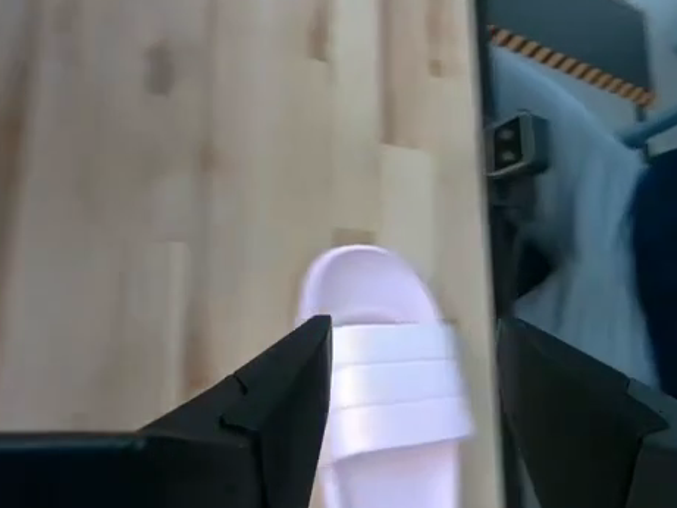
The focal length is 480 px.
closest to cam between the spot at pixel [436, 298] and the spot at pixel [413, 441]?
the spot at pixel [413, 441]
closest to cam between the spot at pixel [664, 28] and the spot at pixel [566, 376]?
the spot at pixel [566, 376]
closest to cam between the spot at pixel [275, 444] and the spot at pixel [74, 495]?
the spot at pixel [74, 495]
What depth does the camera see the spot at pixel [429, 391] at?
approx. 11.2 inches
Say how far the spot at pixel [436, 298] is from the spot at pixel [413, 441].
approx. 4.8 inches
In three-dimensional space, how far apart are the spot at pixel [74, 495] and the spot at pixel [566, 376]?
approx. 2.6 inches
